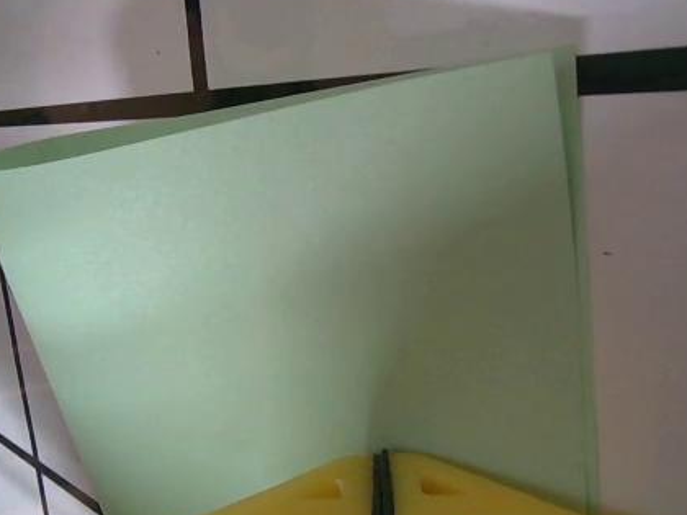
the spot at (628, 414) range from camera (inches) = 2.7
the spot at (17, 79) distance to camera (inches) = 5.9
line length the spot at (419, 172) to the spot at (282, 162) (inches) = 0.7
